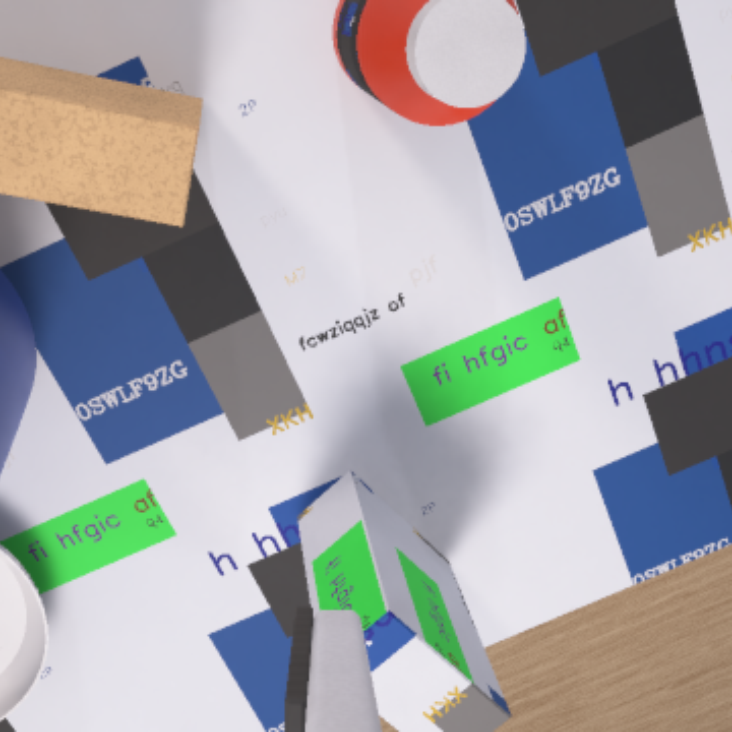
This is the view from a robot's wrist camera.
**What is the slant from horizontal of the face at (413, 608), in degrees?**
Approximately 90 degrees

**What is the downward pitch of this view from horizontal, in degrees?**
Approximately 67 degrees

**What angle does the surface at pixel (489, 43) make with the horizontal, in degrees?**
Approximately 0 degrees

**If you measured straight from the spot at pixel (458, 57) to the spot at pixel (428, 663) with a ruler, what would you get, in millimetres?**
Approximately 204 mm

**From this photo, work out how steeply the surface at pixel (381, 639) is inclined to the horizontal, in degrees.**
Approximately 0 degrees

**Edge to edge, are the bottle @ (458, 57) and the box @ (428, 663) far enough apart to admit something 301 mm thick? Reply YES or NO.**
NO

